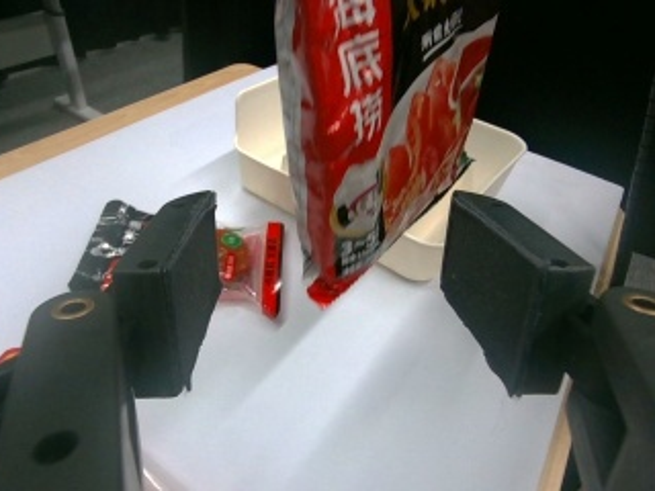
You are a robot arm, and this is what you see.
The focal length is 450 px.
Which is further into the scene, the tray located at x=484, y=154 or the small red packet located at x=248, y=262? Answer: tray
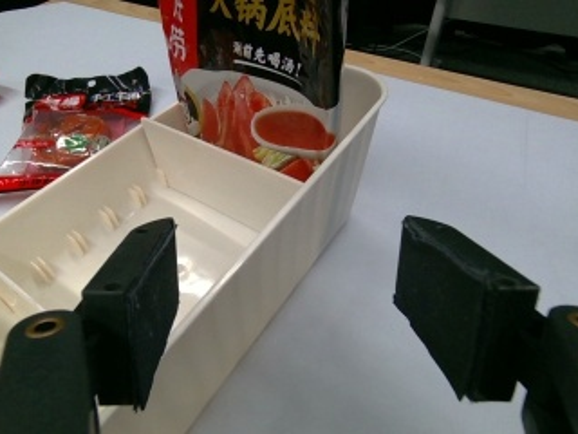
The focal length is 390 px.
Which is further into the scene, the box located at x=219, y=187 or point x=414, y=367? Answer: box located at x=219, y=187
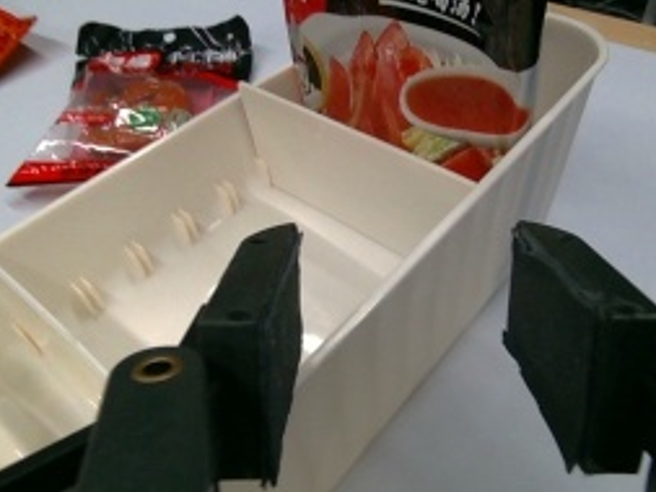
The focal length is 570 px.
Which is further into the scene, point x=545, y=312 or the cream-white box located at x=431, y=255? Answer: cream-white box located at x=431, y=255
